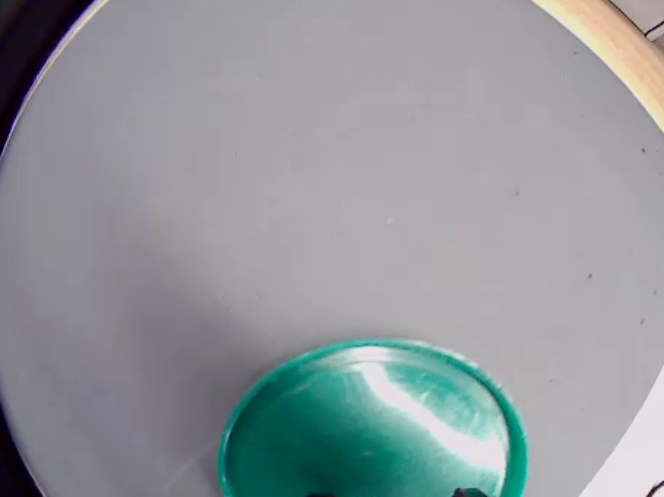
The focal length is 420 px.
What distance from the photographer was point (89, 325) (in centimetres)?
10.0

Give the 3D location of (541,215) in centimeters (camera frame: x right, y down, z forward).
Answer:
(5.8, -1.0, 10.5)

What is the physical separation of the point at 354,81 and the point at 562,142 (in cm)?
6.7

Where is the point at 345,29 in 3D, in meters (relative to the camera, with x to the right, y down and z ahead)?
(0.001, -0.072, 0.113)

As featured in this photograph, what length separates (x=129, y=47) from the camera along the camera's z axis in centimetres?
11.5

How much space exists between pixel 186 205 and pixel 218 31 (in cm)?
6.7

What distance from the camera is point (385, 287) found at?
0.334ft

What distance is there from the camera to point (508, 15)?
0.381ft

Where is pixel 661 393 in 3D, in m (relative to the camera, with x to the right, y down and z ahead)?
(0.121, 0.053, 0.097)

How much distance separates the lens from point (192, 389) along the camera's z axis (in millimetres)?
98

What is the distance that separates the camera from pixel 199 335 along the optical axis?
10.0cm

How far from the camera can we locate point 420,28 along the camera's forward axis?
0.372ft

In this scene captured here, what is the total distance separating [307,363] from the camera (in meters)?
0.10

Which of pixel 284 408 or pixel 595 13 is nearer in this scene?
pixel 284 408

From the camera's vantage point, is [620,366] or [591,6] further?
[591,6]

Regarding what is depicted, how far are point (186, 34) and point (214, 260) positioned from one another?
9.0 centimetres

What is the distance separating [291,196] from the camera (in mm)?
105

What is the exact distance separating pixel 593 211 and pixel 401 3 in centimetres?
9.6

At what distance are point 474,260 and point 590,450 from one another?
0.254 feet

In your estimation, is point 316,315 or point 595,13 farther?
point 595,13

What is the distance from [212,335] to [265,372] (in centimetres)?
1.7
